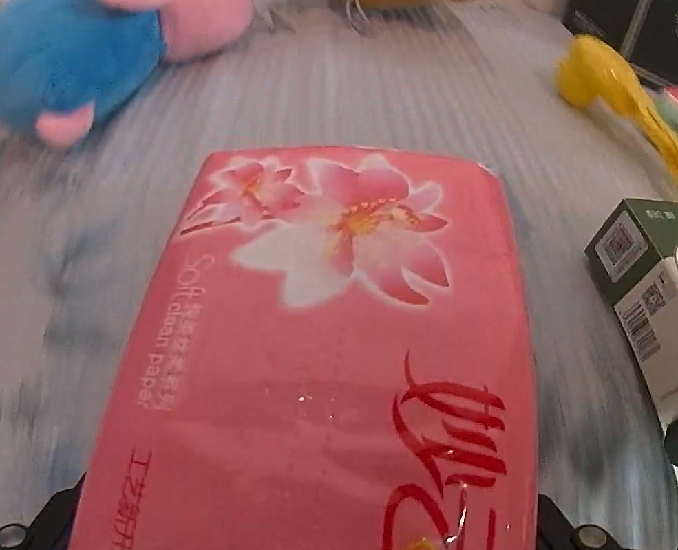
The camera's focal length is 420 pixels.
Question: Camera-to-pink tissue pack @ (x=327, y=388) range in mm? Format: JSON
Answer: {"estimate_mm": 73}

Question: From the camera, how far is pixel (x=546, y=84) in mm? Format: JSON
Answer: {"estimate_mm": 253}

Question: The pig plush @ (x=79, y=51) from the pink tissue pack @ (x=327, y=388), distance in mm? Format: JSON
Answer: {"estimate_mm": 192}

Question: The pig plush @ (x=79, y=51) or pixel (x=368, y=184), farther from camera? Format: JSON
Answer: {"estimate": "pig plush @ (x=79, y=51)"}

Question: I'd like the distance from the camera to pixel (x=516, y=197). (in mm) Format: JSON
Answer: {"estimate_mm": 180}

